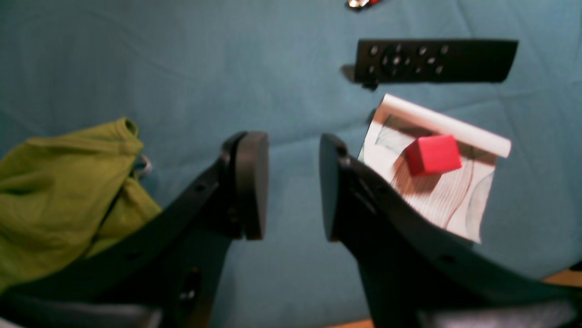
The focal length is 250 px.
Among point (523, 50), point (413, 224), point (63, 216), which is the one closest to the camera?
point (413, 224)

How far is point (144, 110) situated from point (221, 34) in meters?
0.118

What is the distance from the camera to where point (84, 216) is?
206mm

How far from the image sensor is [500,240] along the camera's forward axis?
22.2 centimetres

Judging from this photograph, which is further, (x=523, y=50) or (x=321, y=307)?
(x=523, y=50)

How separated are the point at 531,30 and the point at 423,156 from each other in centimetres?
21.1

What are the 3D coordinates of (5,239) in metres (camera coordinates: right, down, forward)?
(-0.247, 0.065, 0.210)

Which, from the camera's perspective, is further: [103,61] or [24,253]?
[103,61]

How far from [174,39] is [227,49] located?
63 millimetres

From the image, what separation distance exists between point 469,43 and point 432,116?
81mm

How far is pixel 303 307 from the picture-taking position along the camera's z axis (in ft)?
0.690

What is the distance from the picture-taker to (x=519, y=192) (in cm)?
23.1

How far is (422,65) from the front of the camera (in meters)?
0.244

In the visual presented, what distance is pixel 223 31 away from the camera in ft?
0.920

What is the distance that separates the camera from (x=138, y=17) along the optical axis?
0.952 feet

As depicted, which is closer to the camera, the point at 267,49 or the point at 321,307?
the point at 321,307

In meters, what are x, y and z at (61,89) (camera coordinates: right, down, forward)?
(-0.250, -0.081, 0.268)

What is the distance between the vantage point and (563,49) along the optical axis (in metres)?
0.258

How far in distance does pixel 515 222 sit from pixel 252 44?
0.314 meters

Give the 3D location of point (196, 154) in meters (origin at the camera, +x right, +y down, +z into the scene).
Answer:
(-0.094, -0.010, 0.246)

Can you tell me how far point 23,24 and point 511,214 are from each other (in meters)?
0.569

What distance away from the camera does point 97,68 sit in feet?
0.897

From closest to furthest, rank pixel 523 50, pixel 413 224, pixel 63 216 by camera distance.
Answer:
1. pixel 413 224
2. pixel 63 216
3. pixel 523 50
